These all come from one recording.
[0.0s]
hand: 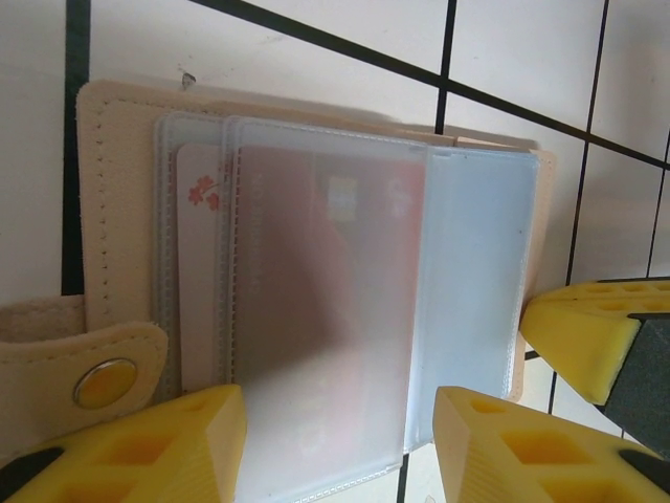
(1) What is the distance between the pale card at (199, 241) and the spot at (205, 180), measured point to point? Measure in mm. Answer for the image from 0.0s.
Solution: 13 mm
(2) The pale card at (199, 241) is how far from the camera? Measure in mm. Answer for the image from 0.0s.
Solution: 86 mm
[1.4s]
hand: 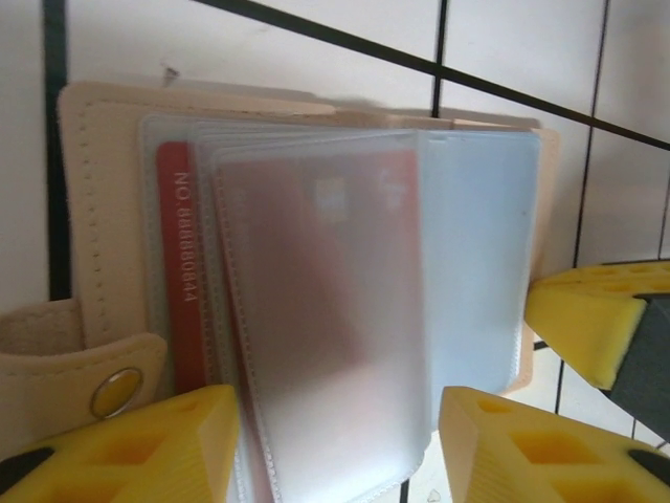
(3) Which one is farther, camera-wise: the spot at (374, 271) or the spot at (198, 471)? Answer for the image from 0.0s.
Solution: the spot at (374, 271)
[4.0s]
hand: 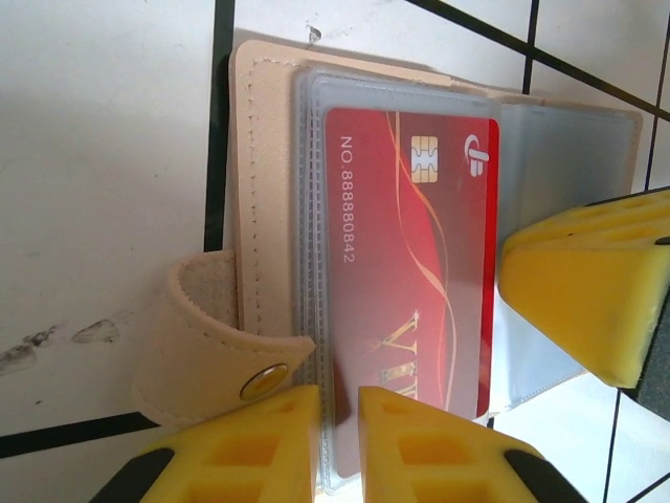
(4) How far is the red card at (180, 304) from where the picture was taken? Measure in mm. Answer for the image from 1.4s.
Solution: 83 mm
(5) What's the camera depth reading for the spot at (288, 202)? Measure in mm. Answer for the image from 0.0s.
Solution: 96 mm
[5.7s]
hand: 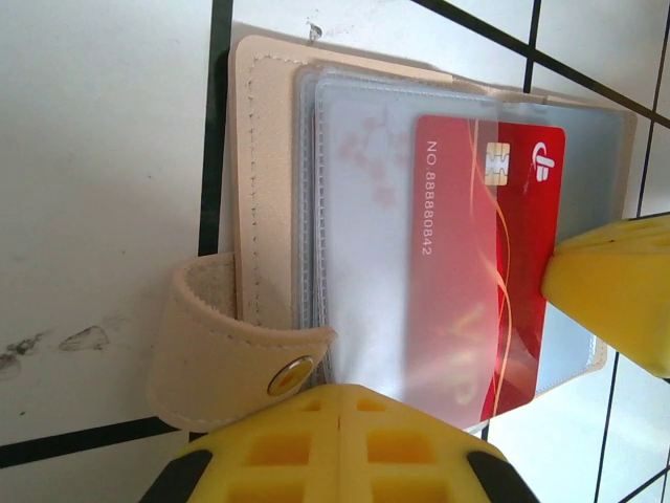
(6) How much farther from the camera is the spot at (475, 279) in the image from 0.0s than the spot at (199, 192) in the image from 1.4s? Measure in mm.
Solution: 56 mm
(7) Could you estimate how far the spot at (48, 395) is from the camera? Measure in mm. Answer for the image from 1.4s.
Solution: 72 mm
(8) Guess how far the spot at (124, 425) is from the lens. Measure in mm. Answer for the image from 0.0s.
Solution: 72 mm
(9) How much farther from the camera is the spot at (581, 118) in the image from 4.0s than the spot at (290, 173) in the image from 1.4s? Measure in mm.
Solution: 44 mm
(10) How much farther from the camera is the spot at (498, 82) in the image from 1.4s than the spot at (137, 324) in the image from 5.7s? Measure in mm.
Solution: 69 mm
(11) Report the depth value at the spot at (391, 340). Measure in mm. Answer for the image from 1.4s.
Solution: 121 mm
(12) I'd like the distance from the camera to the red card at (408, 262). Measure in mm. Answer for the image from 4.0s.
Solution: 102 mm
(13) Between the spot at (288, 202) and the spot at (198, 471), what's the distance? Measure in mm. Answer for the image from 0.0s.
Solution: 57 mm
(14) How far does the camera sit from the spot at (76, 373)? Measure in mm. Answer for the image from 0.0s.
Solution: 74 mm
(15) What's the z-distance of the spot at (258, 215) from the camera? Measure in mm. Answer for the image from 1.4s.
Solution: 88 mm
